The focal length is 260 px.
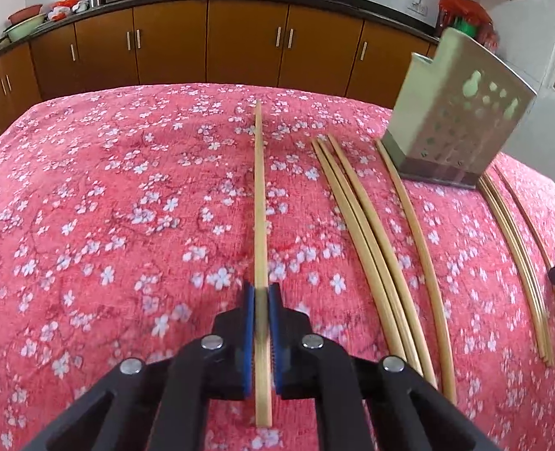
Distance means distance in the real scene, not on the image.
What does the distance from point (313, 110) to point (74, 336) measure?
0.289m

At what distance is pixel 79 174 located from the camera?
15.9 cm

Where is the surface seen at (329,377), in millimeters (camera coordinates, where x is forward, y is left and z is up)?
(60, -14, -40)

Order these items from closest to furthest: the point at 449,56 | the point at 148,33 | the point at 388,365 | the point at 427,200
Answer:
the point at 388,365 < the point at 449,56 < the point at 427,200 < the point at 148,33

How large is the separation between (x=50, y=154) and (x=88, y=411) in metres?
0.239

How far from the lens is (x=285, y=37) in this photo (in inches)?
40.31

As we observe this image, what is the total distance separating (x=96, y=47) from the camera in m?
0.881

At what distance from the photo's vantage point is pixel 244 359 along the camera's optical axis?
68 mm

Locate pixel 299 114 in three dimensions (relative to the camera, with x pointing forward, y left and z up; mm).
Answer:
(253, -24, 114)

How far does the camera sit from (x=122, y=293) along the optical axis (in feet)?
0.370

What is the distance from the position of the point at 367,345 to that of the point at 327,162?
0.460 ft

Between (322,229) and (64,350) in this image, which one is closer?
(64,350)

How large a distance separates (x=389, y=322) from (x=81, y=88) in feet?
5.672

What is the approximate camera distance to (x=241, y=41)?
102.3cm

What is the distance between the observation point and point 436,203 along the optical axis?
0.652ft

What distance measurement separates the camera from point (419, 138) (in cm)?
18.6

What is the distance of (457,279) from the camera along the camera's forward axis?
151mm

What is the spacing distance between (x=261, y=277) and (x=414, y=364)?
0.094 metres

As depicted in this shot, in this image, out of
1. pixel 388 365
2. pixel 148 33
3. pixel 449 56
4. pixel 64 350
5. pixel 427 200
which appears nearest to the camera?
pixel 388 365

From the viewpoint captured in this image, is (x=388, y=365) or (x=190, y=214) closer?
(x=388, y=365)

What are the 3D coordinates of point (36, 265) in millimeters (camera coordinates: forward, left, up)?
(108, 146, -25)

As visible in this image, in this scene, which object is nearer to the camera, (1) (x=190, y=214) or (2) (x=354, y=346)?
(2) (x=354, y=346)

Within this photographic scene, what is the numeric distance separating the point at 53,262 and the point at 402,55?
5.129ft
